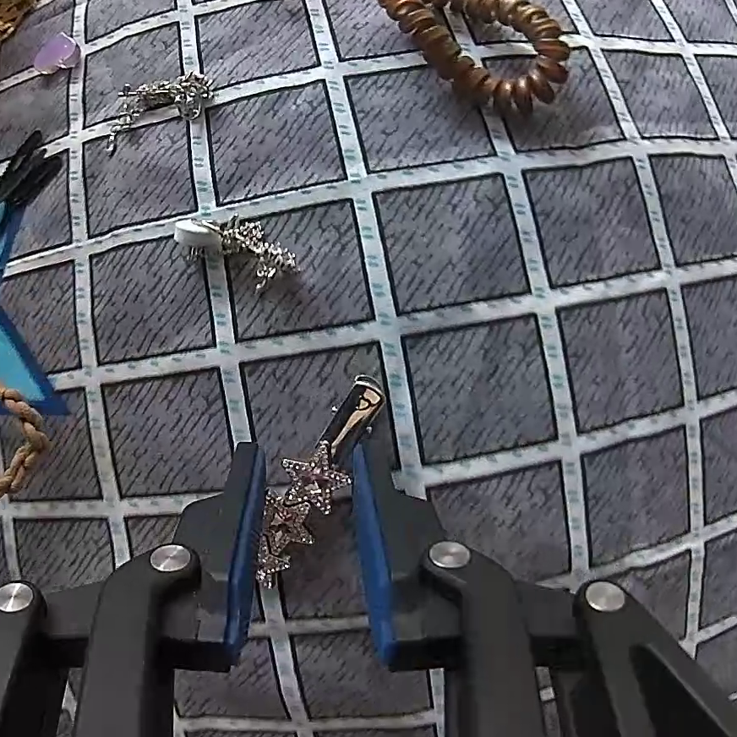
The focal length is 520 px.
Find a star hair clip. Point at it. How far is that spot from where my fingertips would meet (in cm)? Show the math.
Where the fingertips would meet: at (309, 472), depth ≈ 12.9 cm
Star hair clip: at (316, 477), depth ≈ 13.0 cm
Ahead = object depth - fingertip depth = 13.0 - 12.9 = 0.1 cm
Right of the fingertips ≈ 0.2 cm
Down from the fingertips ≈ 0.2 cm
Straight-line distance = √(ahead² + right² + down²) = √(0.1² + 0.2² + 0.2²) = 0.3 cm
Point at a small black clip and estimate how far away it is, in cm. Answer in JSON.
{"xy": [30, 169], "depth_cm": 15.4}
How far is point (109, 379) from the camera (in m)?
0.143
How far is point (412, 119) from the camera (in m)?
0.138
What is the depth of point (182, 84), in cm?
14.8
